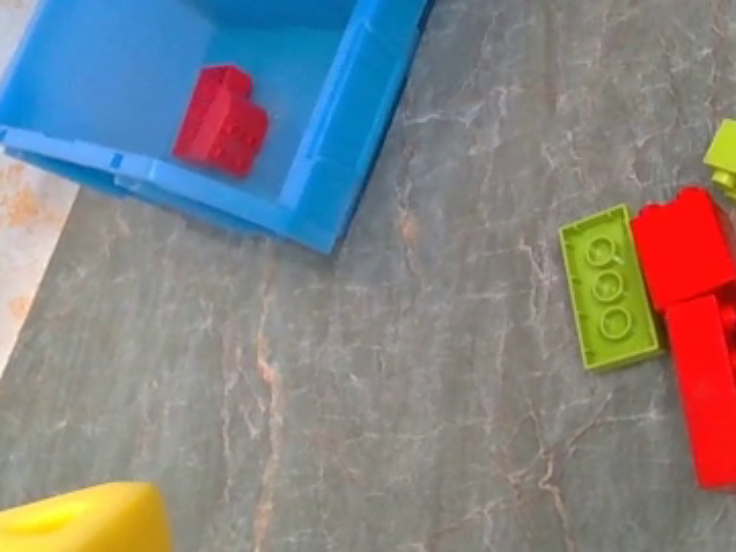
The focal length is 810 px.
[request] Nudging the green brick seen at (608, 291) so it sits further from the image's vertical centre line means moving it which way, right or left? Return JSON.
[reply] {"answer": "right"}
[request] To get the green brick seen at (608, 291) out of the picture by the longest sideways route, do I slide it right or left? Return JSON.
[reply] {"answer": "left"}
